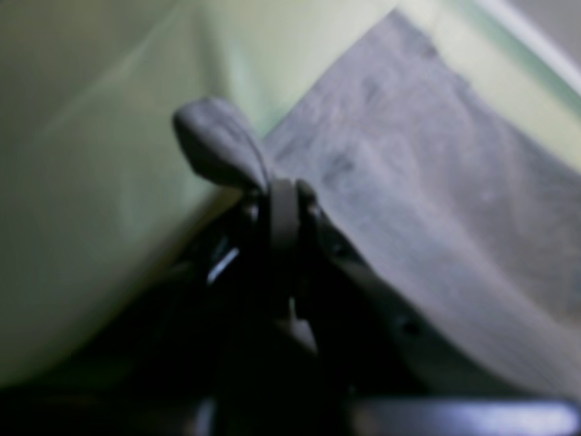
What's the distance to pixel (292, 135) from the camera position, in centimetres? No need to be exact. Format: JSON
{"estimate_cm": 28}
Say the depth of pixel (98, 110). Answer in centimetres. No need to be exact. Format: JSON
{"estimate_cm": 24}
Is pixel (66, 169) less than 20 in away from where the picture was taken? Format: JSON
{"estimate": true}
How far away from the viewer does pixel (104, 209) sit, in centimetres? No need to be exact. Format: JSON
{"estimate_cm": 22}
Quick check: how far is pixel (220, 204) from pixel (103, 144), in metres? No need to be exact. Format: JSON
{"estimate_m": 0.09}
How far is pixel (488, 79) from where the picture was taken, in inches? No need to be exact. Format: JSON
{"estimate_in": 17}
